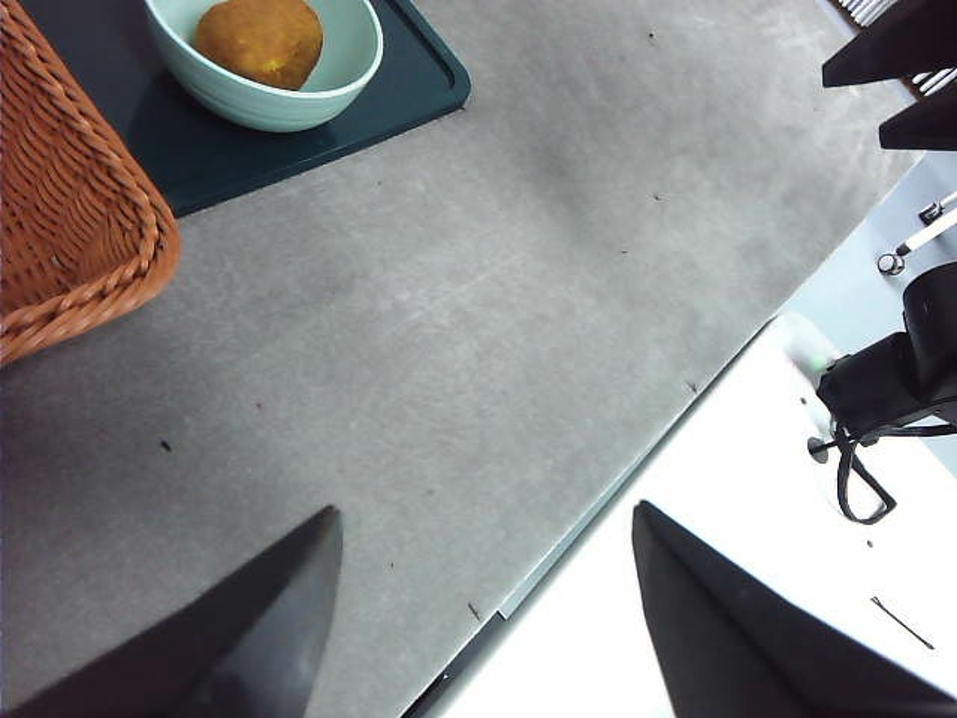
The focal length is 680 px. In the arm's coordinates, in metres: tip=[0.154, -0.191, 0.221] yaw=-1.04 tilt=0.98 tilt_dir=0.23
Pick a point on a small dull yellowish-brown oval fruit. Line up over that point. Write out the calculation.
Small dull yellowish-brown oval fruit: at (266, 41)
Going straight down, the gripper lands at: (298, 670)
Error right in the image: about -0.069 m
Error up in the image: about 0.287 m
Image right, in the arm's axes = (cos(yaw), sin(yaw)) = (cos(-1.04), sin(-1.04)) = (0.506, -0.862)
Image up, in the arm's axes = (-sin(yaw), cos(yaw)) = (0.862, 0.506)
Move = error right * image right + error up * image up = -0.069 * (0.506, -0.862) + 0.287 * (0.862, 0.506) = (0.212, 0.205) m
Target = tip + move = (0.154, -0.191) + (0.212, 0.205) = (0.366, 0.014) m
Length of the move = sqrt(0.212^2 + 0.205^2) = 0.295 m
Lined up before the move (within 0.02 m)? 0.295 >= 0.02, so no
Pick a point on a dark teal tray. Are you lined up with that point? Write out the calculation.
Dark teal tray: at (204, 160)
Going straight down, the gripper lands at: (298, 670)
Error right in the image: about -0.087 m
Error up in the image: about 0.240 m
Image right, in the arm's axes = (cos(yaw), sin(yaw)) = (cos(-1.04), sin(-1.04)) = (0.506, -0.862)
Image up, in the arm's axes = (-sin(yaw), cos(yaw)) = (0.862, 0.506)
Move = error right * image right + error up * image up = -0.087 * (0.506, -0.862) + 0.240 * (0.862, 0.506) = (0.163, 0.196) m
Target = tip + move = (0.154, -0.191) + (0.163, 0.196) = (0.317, 0.005) m
Length of the move = sqrt(0.163^2 + 0.196^2) = 0.255 m
Lined up (within 0.02 m)? 0.255 >= 0.02, so no
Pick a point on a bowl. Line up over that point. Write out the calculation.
Bowl: at (350, 59)
Going straight down, the gripper lands at: (298, 670)
Error right in the image: about -0.027 m (measured parallel to the ground, though from here the point appears right of the landing spot)
Error up in the image: about 0.312 m
Image right, in the arm's axes = (cos(yaw), sin(yaw)) = (cos(-1.04), sin(-1.04)) = (0.506, -0.862)
Image up, in the arm's axes = (-sin(yaw), cos(yaw)) = (0.862, 0.506)
Move = error right * image right + error up * image up = -0.027 * (0.506, -0.862) + 0.312 * (0.862, 0.506) = (0.255, 0.181) m
Target = tip + move = (0.154, -0.191) + (0.255, 0.181) = (0.409, -0.010) m
Length of the move = sqrt(0.255^2 + 0.181^2) = 0.313 m
Lined up before the move (within 0.02 m)? 0.313 >= 0.02, so no
